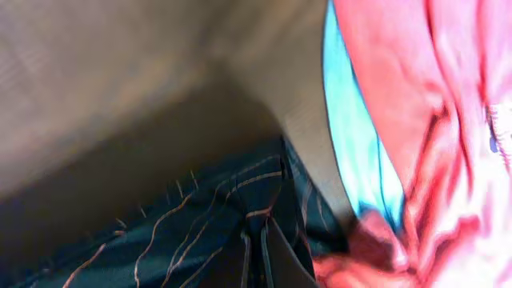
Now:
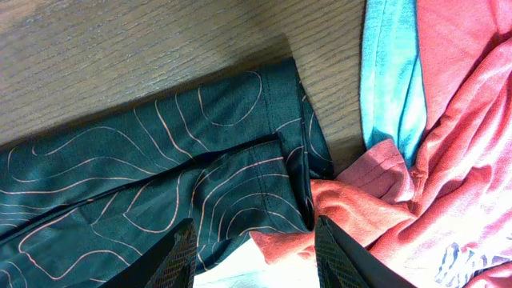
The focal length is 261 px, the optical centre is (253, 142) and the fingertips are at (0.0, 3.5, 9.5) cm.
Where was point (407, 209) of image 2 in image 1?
[408, 275]
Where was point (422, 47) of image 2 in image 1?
[379, 131]
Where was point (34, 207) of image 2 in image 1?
out of view
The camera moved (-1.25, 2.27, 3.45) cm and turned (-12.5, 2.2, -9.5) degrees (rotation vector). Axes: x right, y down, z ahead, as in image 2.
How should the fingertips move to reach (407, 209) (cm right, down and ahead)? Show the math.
Same point in image 1: (408, 275)
Lens distortion: small
With the camera's turn undone = (408, 275) rotated by (12.5, -2.2, 9.5) degrees = (365, 228)
Disparity in x = 365 - 407 = -42 px
Pixels from centre = 365 - 253 = 112 px
Depth = (focal length × move right - pixels from centre × move ahead) / disparity = (261 × (-1.25) - 112 × 3.45) / (-42) = (-326.25 - 386.4) / (-42) = -712.65 / (-42) = 17.0 cm
Right of the camera ≈ 10.2 cm
Down from the camera ≈ 4.4 cm
Offset = (right, down, depth) - fingertips = (10.2, 4.4, 17.0) - (0.0, 3.5, 9.5) = (10.2, 0.9, 7.5) cm
Is that point where the fingertips would close? no
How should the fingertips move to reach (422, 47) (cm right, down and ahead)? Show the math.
Same point in image 1: (379, 131)
Lens distortion: small
With the camera's turn undone = (379, 131) rotated by (12.5, -2.2, 9.5) degrees = (375, 94)
Disparity in x = 375 - 422 = -47 px
Pixels from centre = 375 - 253 = 122 px
Depth = (focal length × move right - pixels from centre × move ahead) / disparity = (261 × (-1.25) - 122 × 3.45) / (-47) = (-326.25 - 420.9) / (-47) = -747.15 / (-47) = 15.9 cm
Right of the camera ≈ 10.4 cm
Down from the camera ≈ -5.9 cm
Offset = (right, down, depth) - fingertips = (10.4, -5.9, 15.9) - (0.0, 3.5, 9.5) = (10.4, -9.4, 6.4) cm
Is that point where the fingertips would close? no
